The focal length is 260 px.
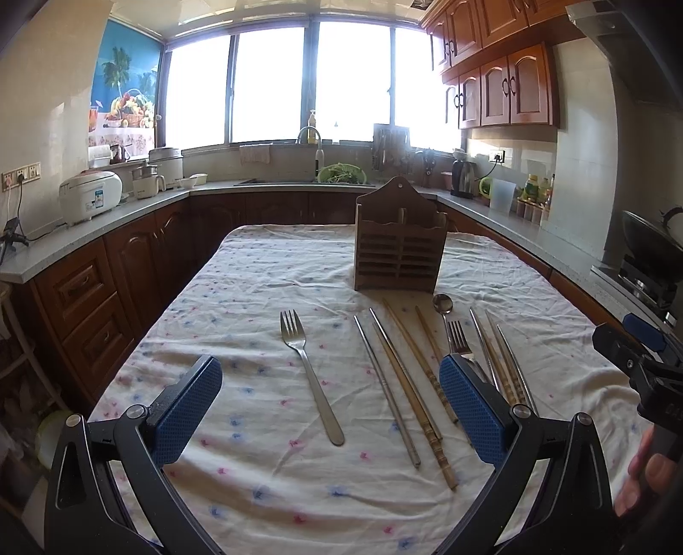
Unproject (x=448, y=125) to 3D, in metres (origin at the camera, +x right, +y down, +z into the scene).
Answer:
(0.898, -1.155, 1.576)

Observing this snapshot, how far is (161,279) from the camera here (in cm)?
113.5

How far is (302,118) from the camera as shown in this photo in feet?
5.837

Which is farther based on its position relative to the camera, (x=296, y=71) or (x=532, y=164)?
(x=296, y=71)

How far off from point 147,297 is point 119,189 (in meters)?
0.580

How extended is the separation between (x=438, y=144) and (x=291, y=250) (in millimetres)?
1898

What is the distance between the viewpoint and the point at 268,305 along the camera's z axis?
14.99 inches

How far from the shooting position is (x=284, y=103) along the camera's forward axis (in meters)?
1.745

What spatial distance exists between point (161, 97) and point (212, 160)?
3.044ft

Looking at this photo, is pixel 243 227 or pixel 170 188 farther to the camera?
pixel 170 188

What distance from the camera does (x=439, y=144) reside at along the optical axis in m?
1.823

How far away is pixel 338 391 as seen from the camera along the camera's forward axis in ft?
0.803

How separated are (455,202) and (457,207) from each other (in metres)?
0.076

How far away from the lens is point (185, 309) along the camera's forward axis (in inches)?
13.99

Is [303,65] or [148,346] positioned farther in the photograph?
[303,65]

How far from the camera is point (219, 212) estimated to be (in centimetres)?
138.7

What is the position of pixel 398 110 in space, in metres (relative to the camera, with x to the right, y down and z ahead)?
(0.557, -1.361, 1.751)

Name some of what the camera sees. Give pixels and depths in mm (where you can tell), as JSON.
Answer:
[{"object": "stove", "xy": [645, 265]}, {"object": "sink", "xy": [281, 182]}, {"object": "brown wooden slatted utensil holder", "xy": [400, 252], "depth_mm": 404}, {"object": "rice cooker", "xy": [90, 201]}]
